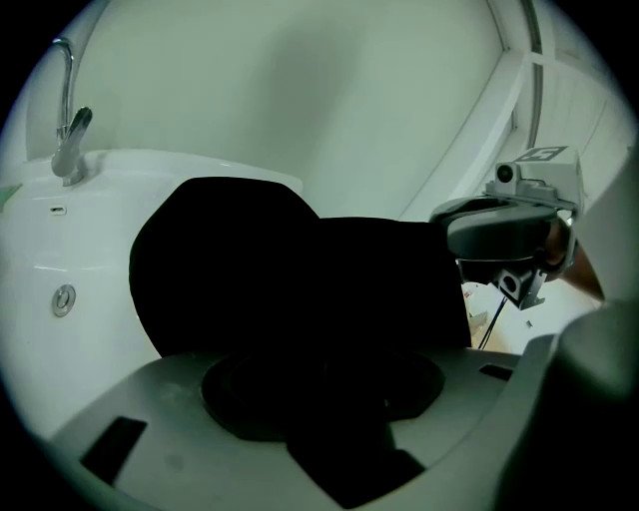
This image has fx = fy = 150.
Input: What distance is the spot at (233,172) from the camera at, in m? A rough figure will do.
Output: 0.27 m
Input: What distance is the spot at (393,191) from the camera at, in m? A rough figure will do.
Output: 0.73 m
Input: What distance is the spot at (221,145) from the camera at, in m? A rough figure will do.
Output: 0.31 m
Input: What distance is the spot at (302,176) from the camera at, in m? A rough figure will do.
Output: 0.49 m
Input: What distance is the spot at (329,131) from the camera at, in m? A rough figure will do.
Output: 0.40 m
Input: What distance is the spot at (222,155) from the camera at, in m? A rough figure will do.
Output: 0.33 m
